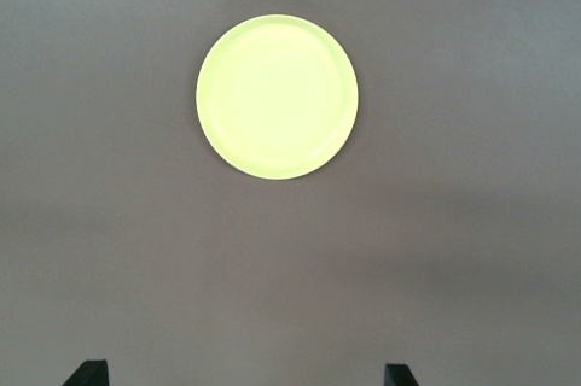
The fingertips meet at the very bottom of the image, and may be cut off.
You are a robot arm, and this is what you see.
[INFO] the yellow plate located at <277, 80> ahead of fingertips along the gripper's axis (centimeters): 40
